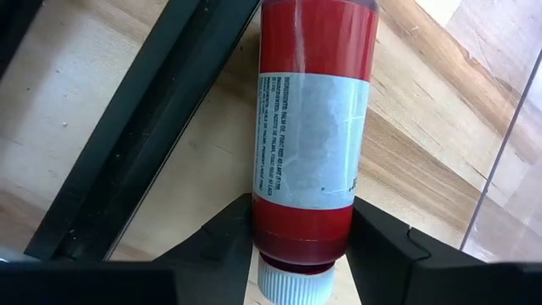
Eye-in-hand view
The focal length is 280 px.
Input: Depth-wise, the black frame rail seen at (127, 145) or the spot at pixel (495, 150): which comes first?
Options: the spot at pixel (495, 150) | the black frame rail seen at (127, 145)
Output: the black frame rail seen at (127, 145)
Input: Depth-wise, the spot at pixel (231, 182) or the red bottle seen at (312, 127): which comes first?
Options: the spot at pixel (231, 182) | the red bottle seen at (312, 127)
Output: the red bottle seen at (312, 127)
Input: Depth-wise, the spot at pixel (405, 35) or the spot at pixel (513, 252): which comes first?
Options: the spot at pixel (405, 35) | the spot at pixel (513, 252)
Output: the spot at pixel (405, 35)
